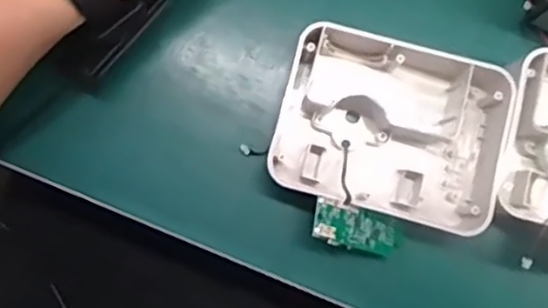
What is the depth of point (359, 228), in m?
0.366
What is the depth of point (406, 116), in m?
0.371
